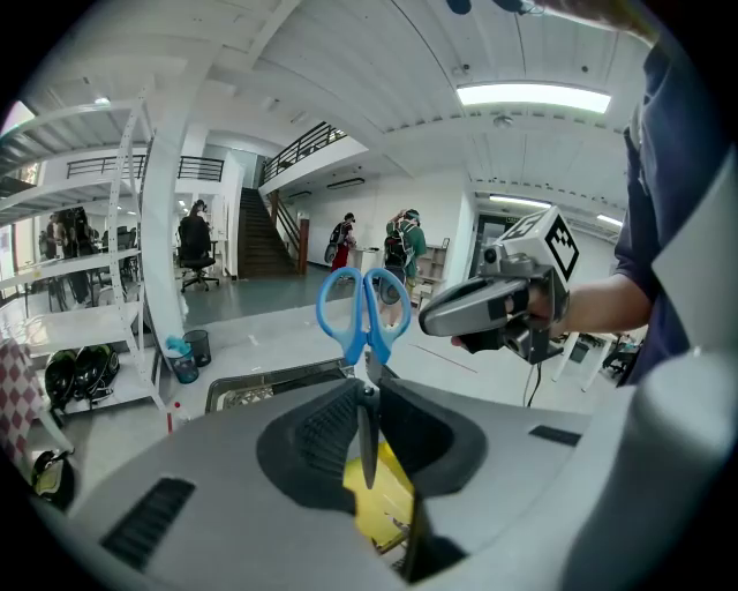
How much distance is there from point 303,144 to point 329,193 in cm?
165.0

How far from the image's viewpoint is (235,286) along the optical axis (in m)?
2.378

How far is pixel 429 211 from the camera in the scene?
303.6 centimetres

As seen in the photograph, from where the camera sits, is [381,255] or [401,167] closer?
[401,167]

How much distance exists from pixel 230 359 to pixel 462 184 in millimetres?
4166

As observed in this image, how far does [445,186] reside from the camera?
2782 mm

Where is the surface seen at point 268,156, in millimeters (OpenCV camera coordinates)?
(-4348, -5939, 5669)

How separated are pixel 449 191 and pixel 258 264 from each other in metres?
4.055

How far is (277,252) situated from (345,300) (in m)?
2.499

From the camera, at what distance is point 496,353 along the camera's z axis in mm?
1976

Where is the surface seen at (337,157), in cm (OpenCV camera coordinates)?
(-58.1, -247.9, 264.4)

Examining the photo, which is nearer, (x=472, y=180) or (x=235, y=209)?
(x=235, y=209)

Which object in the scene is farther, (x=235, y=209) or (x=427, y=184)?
(x=427, y=184)

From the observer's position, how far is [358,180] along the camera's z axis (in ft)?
10.837

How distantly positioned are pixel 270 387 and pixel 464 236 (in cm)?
394.8

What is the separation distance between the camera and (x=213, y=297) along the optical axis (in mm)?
1849

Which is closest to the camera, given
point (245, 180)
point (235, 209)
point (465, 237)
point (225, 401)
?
point (225, 401)

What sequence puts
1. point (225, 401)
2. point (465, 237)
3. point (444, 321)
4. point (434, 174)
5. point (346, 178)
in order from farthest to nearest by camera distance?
point (346, 178) → point (465, 237) → point (434, 174) → point (225, 401) → point (444, 321)

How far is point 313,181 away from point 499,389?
5.808 meters

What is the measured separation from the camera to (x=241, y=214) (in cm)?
255.9

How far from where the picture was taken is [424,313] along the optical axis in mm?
156

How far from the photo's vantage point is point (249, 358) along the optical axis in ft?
4.605

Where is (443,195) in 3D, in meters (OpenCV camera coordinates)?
(1.372, -1.840, 2.839)
